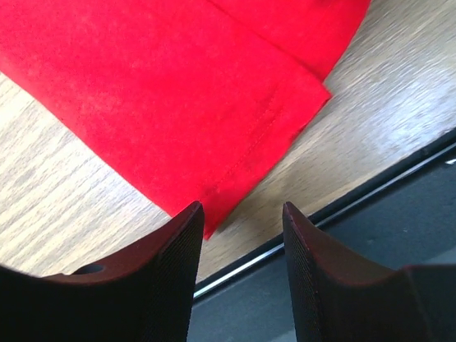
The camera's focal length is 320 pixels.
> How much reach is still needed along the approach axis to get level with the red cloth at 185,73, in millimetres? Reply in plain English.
Looking down the gripper's axis, the fingertips are behind the red cloth at 185,73 by 58 mm.
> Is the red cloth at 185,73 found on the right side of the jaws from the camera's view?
No
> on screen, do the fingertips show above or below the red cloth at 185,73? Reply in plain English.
The fingertips appear below the red cloth at 185,73 in the frame.
